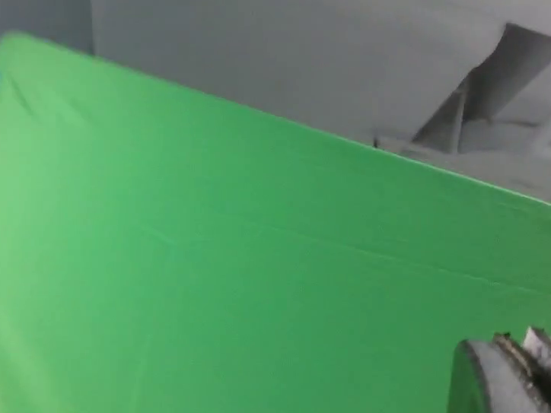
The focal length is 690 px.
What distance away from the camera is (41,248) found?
822 millimetres

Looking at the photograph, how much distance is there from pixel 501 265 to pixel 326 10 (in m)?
1.783

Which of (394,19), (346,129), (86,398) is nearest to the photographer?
(86,398)

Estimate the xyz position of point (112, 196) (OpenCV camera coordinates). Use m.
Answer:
(-0.207, -0.013, 0.867)

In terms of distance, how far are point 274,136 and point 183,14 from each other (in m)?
1.890

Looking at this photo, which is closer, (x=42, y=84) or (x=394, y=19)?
(x=42, y=84)

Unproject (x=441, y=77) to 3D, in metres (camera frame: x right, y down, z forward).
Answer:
(0.650, -0.506, 2.740)

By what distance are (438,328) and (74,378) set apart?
0.447 metres

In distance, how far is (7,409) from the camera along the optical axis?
2.365ft

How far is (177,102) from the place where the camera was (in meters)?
0.950

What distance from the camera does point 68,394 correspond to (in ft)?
2.431

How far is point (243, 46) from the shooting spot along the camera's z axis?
9.151 ft

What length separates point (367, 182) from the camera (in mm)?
944

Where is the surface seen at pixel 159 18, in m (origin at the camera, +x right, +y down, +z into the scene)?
(-0.461, -0.747, 2.731)

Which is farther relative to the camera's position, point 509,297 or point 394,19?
point 394,19

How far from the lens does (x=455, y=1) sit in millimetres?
2384

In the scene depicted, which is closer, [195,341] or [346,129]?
[195,341]

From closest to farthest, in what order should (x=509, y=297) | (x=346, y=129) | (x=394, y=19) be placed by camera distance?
(x=509, y=297), (x=394, y=19), (x=346, y=129)

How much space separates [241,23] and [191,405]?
212.2cm

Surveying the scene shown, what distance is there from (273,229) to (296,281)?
7.5 cm

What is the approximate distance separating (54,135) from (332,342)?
44.6 cm

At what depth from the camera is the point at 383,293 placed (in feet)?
2.884

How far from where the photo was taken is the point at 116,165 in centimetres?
88.9
